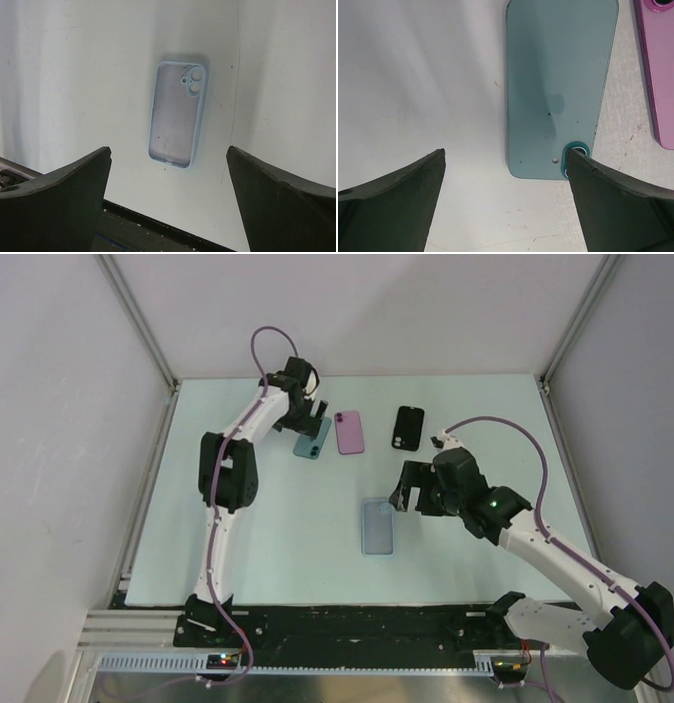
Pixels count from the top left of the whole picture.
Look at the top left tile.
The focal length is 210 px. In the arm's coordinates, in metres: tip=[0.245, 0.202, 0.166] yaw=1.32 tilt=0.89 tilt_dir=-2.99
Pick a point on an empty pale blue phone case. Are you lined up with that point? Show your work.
Empty pale blue phone case: pixel (177, 120)
Going straight down, the gripper lands at: (217, 130)
Gap right in the image ≈ -0.059 m
Gap up in the image ≈ 0.013 m
Image right, in the arm's axes = (cos(yaw), sin(yaw)) = (cos(1.32), sin(1.32)) = (0.248, 0.969)
Image up, in the arm's axes = (-sin(yaw), cos(yaw)) = (-0.969, 0.248)
Move = gap right × image right + gap up × image up = -0.059 × (0.248, 0.969) + 0.013 × (-0.969, 0.248) = (-0.027, -0.054) m
Goal = tip + move = (0.245, 0.202) + (-0.027, -0.054) = (0.218, 0.148) m
Distance to move = √((-0.027)² + (-0.054)²) = 0.060 m
Lined up (within 0.02 m)? 0.060 ≥ 0.02, so no
